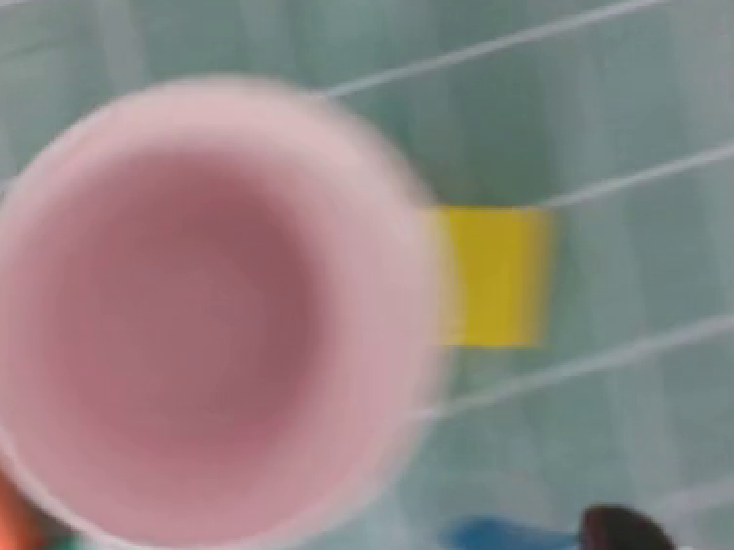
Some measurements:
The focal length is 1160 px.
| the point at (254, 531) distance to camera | 20.5cm. |
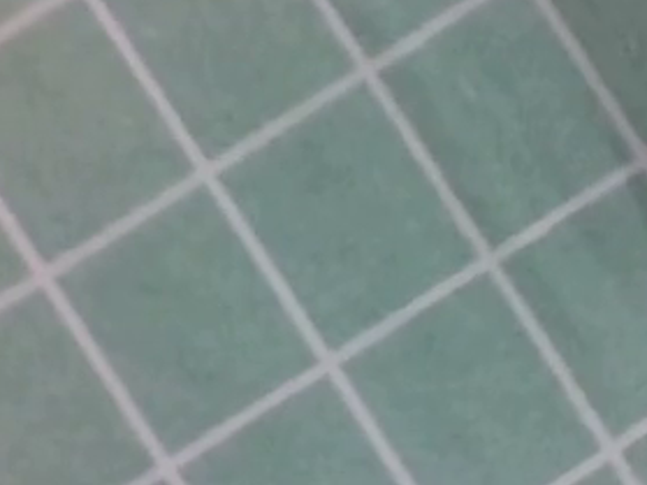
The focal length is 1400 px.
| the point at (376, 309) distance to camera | 30.4cm. |
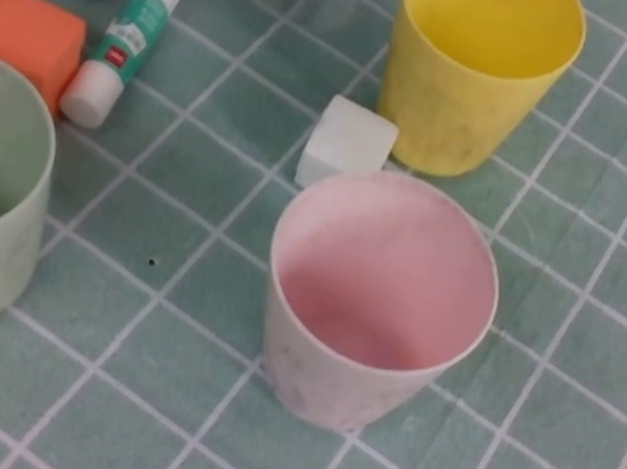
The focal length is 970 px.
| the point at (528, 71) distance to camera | 44.1cm. |
